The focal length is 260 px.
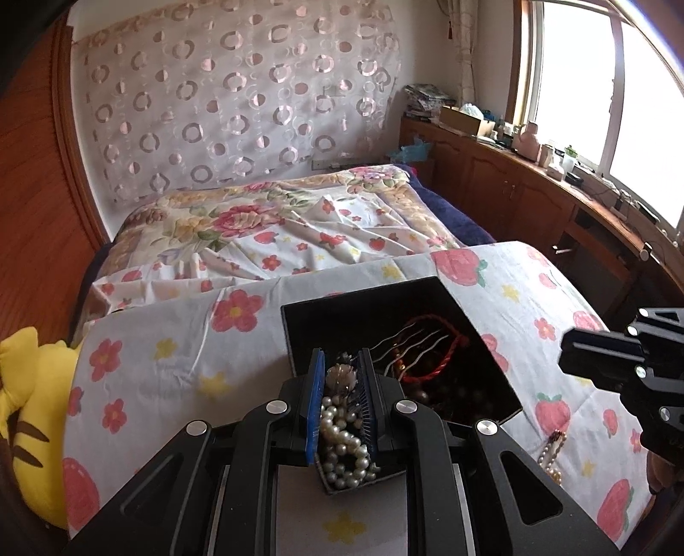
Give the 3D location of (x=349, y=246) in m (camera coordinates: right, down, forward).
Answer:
(0.022, -0.129, 0.755)

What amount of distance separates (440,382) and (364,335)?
2.83 inches

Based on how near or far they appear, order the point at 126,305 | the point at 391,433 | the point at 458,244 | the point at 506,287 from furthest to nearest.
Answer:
1. the point at 458,244
2. the point at 126,305
3. the point at 506,287
4. the point at 391,433

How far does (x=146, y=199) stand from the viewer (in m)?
1.45

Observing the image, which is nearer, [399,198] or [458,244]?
[458,244]

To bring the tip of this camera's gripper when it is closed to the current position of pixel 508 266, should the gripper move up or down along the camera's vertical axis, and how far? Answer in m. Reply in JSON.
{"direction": "up", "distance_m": 0.070}

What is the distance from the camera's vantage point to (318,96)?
4.805ft

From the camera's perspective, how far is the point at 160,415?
6.41 inches

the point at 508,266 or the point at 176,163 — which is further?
the point at 176,163

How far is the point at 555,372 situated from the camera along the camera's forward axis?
0.20 m

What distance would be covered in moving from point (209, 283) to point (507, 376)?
1.937ft

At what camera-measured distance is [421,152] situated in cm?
157.0

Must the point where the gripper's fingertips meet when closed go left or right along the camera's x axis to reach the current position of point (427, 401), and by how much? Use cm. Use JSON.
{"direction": "right", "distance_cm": 5.7}

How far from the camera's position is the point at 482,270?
306 millimetres

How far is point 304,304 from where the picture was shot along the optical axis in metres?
0.18

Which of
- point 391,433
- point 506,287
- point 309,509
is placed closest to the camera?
point 391,433

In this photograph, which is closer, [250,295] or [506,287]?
[250,295]

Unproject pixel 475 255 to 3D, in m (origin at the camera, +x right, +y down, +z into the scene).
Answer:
(0.185, -0.050, 0.328)

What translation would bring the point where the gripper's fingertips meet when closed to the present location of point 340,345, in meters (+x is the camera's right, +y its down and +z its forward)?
(-0.001, 0.009, 0.077)

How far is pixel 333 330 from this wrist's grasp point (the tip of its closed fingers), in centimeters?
6.8

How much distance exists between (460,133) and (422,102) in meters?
0.49

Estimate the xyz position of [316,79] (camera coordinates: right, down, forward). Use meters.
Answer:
(-0.170, -1.447, 1.364)

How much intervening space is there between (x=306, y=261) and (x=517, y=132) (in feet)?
5.12

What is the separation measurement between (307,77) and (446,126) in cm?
99.9

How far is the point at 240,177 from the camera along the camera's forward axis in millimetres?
1686

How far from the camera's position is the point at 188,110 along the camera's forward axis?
119.4 cm

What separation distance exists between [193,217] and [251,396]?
944 millimetres
